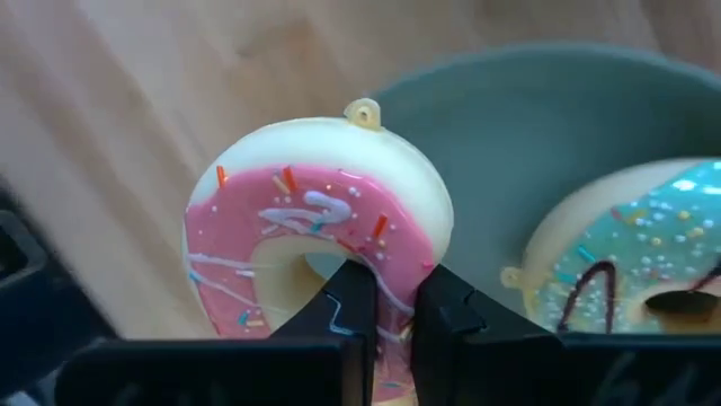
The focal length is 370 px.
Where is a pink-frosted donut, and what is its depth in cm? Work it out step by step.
Location: (316, 237)
Edge pixels: (185, 213), (435, 265)
Span in the image = √((435 - 185)² + (265 - 213)²) = 255 px
Real span ≈ 6.2 cm
Depth = focal length × real span / span in the image = 370 × 6.2 / 255 = 9.0 cm
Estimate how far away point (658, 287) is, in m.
0.093
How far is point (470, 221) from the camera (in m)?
0.140
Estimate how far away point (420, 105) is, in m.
0.125
